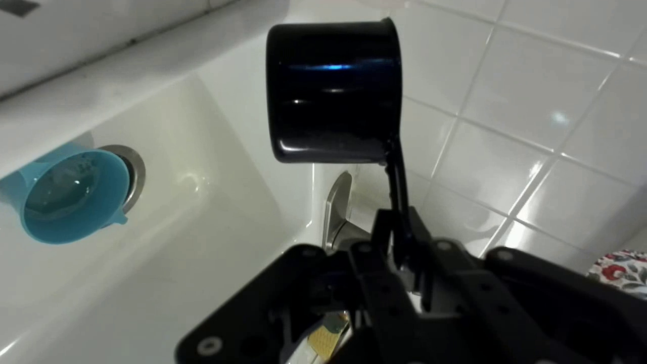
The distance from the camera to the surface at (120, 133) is 41.9 cm.
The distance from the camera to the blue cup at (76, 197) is 38.0 cm.
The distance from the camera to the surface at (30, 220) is 33.7 cm.
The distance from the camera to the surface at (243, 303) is 9.9 cm.
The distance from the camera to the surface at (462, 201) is 51.7 cm.
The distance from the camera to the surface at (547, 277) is 10.8 cm.
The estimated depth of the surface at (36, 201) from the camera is 34.9 cm.
